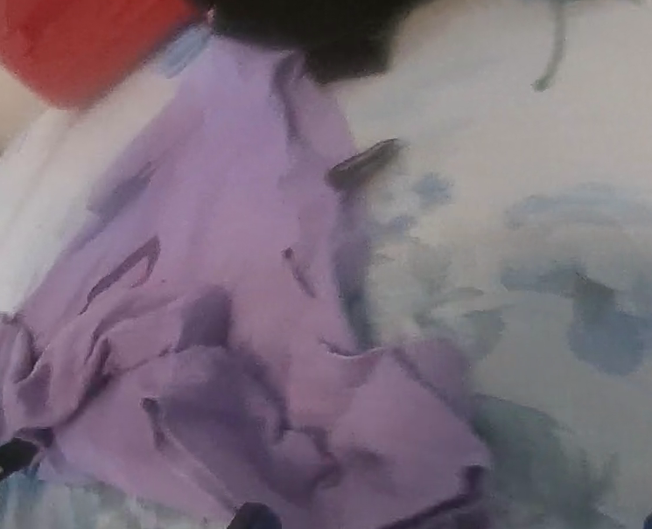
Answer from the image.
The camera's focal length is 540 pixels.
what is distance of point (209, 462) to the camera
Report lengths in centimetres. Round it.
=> approximately 19 cm
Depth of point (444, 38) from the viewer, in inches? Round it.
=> approximately 11 in
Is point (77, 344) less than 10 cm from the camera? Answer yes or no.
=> no
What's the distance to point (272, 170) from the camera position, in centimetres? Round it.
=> approximately 28 cm
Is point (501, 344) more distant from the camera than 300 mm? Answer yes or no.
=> no
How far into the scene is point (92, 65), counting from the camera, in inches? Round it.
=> approximately 19 in
